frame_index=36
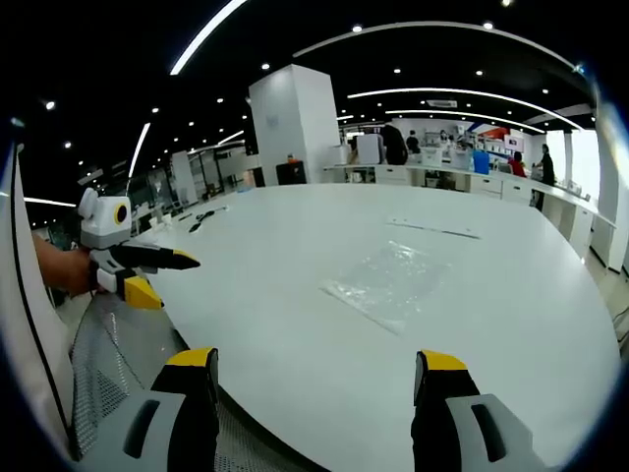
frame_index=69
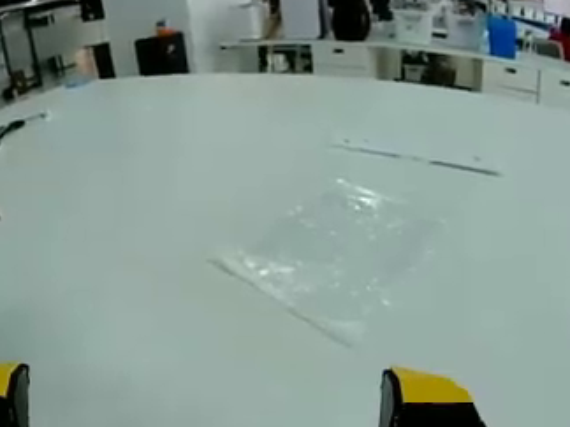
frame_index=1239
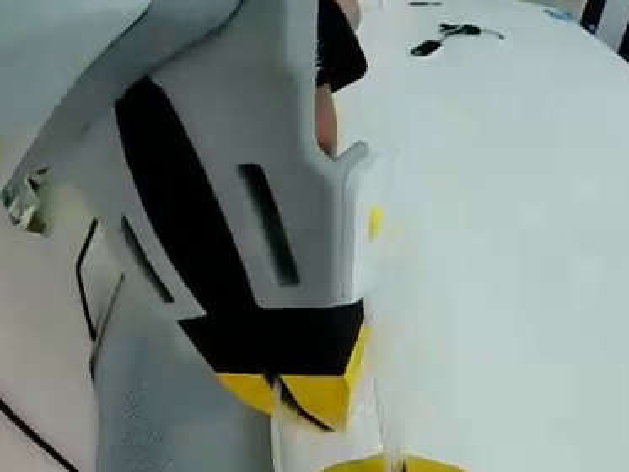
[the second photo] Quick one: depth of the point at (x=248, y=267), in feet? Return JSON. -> {"estimate_ft": 1.2}
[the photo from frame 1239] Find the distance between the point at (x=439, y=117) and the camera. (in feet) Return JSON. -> {"estimate_ft": 2.0}
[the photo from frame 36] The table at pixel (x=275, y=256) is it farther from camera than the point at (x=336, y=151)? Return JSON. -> {"estimate": false}
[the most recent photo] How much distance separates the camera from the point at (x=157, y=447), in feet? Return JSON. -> {"estimate_ft": 0.8}
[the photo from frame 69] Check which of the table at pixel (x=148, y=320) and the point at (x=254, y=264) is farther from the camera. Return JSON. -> {"estimate": "point at (x=254, y=264)"}
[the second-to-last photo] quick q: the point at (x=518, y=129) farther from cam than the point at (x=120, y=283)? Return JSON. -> {"estimate": true}
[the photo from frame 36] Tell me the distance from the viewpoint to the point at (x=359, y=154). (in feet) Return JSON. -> {"estimate_ft": 8.0}
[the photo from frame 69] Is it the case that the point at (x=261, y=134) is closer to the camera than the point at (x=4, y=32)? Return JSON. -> {"estimate": true}
